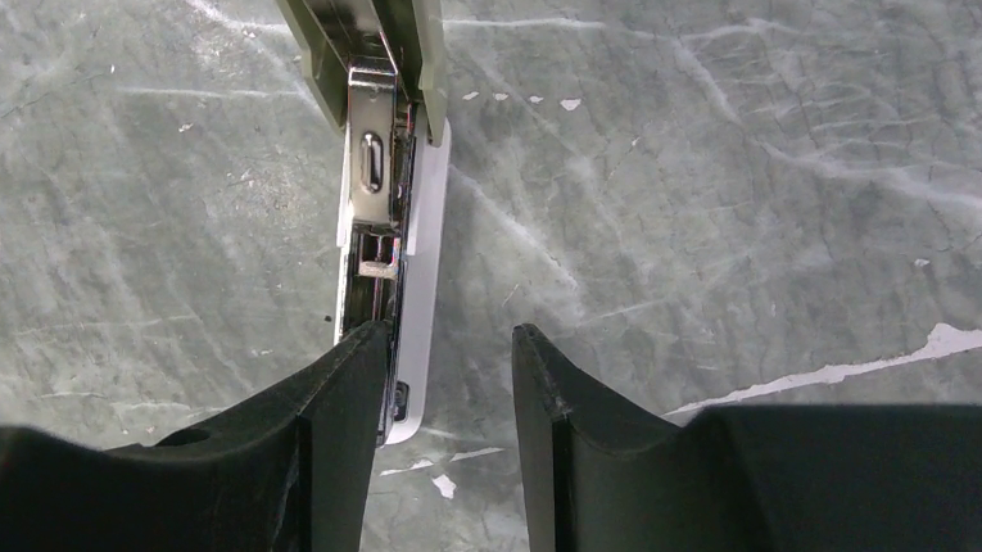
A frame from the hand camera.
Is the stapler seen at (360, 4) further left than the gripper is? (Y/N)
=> Y.
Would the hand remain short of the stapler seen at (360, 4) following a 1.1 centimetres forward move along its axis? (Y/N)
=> Y.
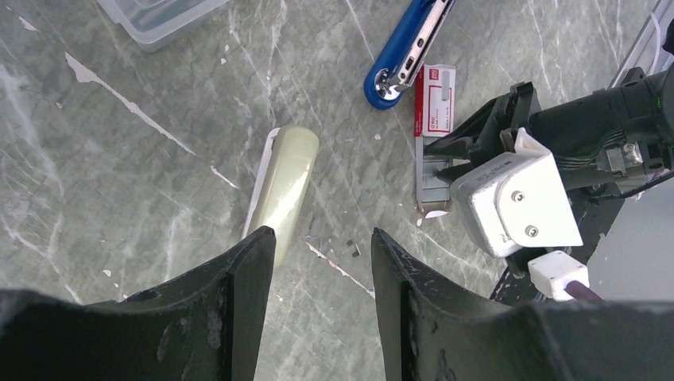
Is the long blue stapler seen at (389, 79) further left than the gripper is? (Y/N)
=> N.
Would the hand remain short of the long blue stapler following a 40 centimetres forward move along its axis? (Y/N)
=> N.
